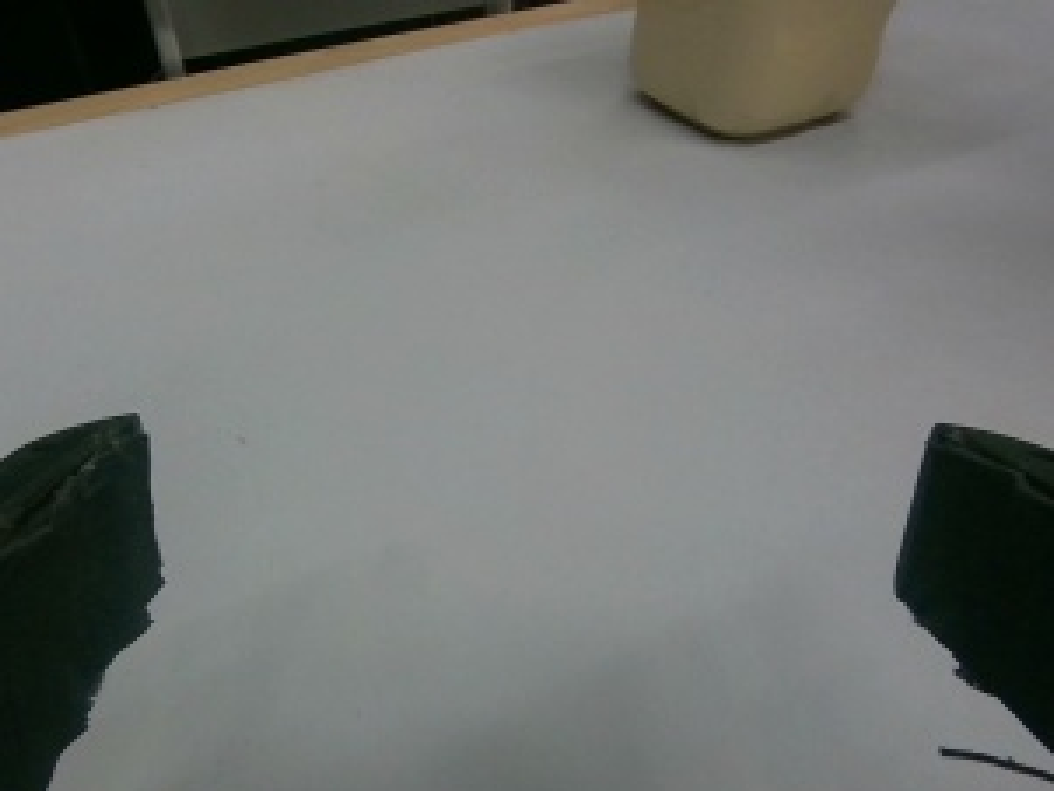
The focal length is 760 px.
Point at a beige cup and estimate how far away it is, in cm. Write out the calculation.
Location: (761, 61)
Endpoints: (632, 70), (873, 70)
Size in the image = 873 - 632 = 241 px
Real size ≈ 9.7 cm
Depth = focal length · real size / size in the image = 760 · 9.7 / 241 = 30.6 cm
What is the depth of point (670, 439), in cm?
19.1
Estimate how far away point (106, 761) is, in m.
0.137
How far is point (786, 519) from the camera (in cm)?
17.1
